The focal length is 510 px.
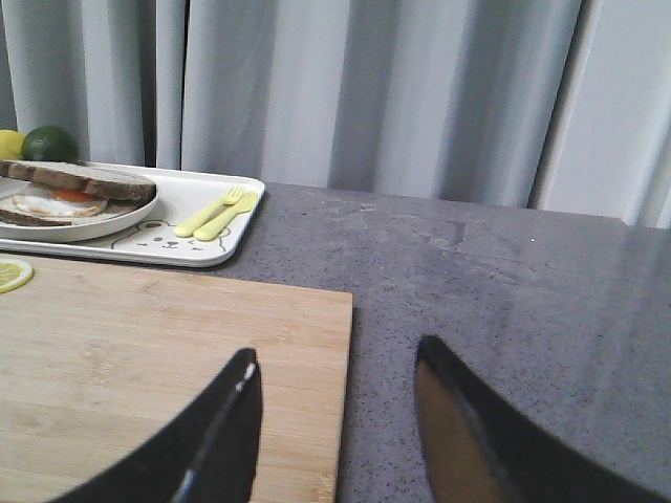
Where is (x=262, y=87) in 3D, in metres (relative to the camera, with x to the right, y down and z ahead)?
(-0.103, -0.225, 0.768)

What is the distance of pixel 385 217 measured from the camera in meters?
0.688

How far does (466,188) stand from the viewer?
790 mm

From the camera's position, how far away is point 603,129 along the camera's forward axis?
2.336 feet

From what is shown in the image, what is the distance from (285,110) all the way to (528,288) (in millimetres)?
432

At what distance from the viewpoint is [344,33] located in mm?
688

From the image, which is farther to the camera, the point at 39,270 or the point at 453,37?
the point at 453,37

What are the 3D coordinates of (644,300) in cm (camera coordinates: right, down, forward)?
(32.1, 6.3, 53.5)

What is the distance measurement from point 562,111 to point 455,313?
408 millimetres

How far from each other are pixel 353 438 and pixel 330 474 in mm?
47

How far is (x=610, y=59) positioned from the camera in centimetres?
67.6

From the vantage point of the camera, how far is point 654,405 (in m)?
0.383

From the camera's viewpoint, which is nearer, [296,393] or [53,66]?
[296,393]

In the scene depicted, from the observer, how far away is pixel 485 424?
0.079 m

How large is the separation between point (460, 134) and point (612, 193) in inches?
9.11

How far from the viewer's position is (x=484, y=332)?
45.3 cm

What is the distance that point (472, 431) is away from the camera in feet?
0.256

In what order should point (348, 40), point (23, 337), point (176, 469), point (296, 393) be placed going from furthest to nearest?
point (348, 40) → point (23, 337) → point (296, 393) → point (176, 469)

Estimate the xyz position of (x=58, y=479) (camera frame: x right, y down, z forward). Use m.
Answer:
(-0.140, 0.123, 0.266)

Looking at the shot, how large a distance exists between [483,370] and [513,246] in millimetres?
268

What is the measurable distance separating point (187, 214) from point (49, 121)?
0.332m

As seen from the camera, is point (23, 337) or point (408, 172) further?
point (408, 172)

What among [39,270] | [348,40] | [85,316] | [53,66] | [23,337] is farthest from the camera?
[53,66]
